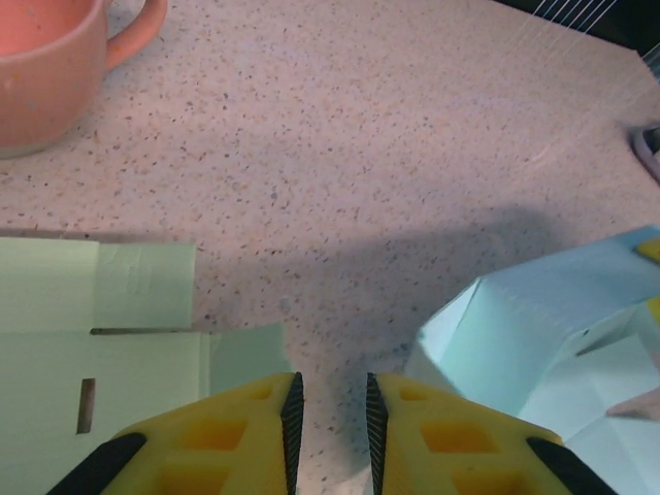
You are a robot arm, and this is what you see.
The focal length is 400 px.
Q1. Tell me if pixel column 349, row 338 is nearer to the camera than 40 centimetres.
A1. yes

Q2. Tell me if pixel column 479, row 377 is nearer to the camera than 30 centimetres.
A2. yes

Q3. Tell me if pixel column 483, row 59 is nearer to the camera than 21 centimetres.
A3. no

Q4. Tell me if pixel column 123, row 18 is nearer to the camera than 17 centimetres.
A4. no

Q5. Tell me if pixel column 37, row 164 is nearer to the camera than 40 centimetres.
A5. yes

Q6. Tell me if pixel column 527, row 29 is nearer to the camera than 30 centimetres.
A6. no

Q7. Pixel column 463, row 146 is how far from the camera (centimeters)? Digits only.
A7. 34.6

